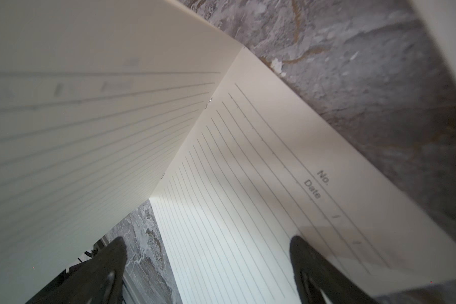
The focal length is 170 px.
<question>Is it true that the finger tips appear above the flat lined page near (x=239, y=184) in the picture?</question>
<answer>No.</answer>
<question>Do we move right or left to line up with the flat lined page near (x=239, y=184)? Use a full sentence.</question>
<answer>To bring the tool in line with the flat lined page near (x=239, y=184), nudge it right.</answer>
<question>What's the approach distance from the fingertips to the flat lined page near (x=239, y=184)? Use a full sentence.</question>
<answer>The flat lined page near (x=239, y=184) lies ahead of the gripper tips, along the gripper axis, by 4.0 cm.</answer>
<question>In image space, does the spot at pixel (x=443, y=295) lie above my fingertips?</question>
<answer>No.</answer>
